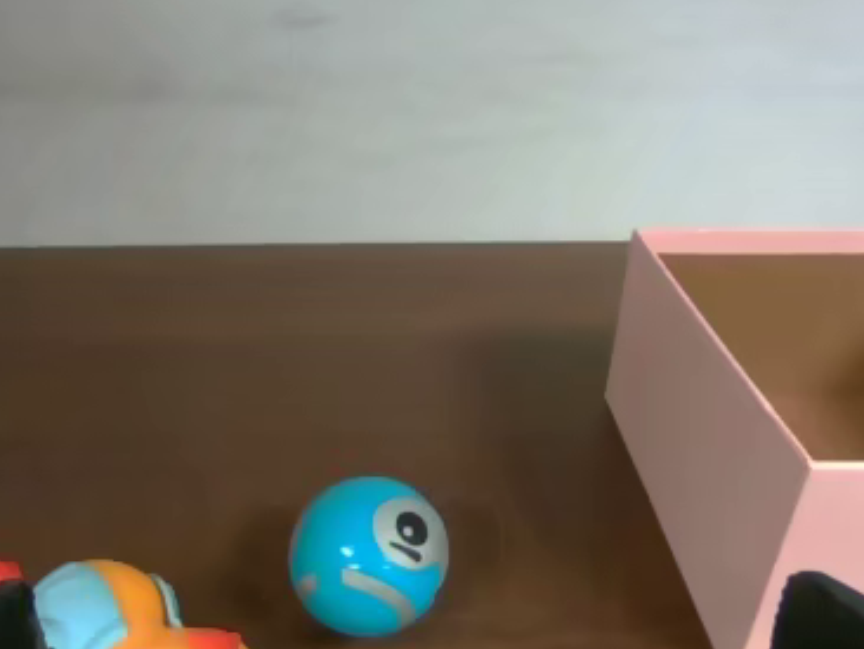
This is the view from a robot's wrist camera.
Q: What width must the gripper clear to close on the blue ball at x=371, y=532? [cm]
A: 5.5 cm.
